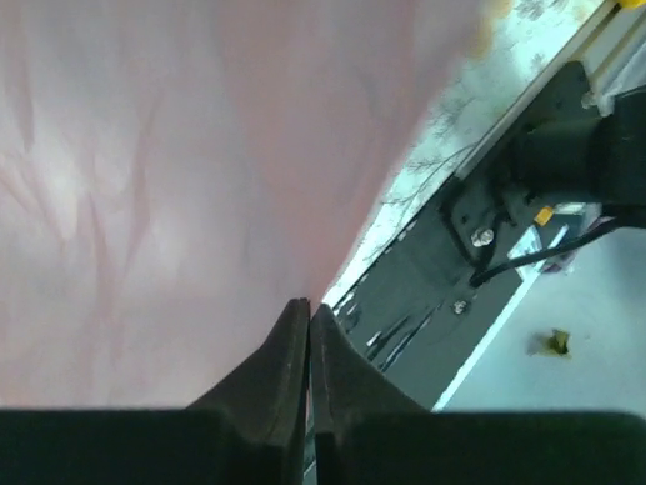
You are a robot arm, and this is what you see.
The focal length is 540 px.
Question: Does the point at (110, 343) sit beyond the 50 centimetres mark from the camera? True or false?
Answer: false

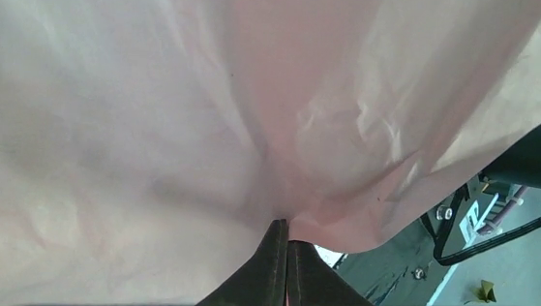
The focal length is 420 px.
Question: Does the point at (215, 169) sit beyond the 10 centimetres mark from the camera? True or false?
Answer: true

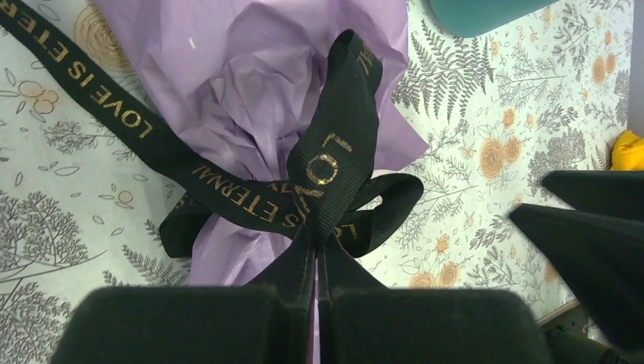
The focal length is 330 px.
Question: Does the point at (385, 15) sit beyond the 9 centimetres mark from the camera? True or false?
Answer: true

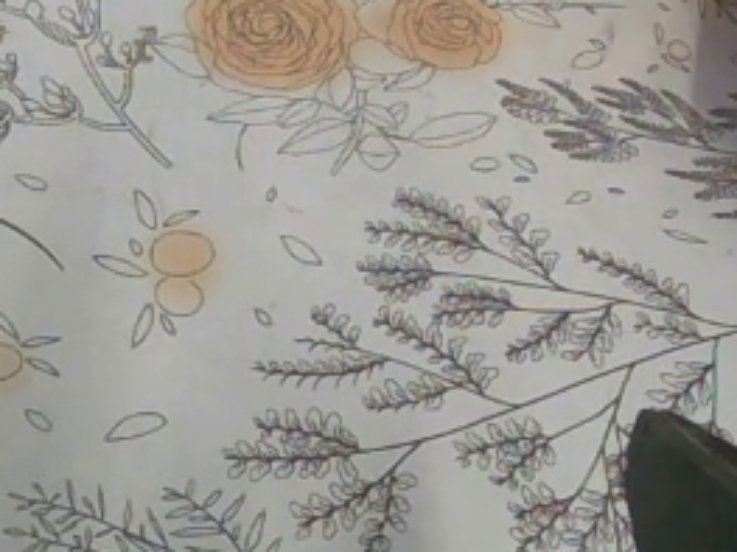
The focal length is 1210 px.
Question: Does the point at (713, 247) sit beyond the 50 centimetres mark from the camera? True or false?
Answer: false

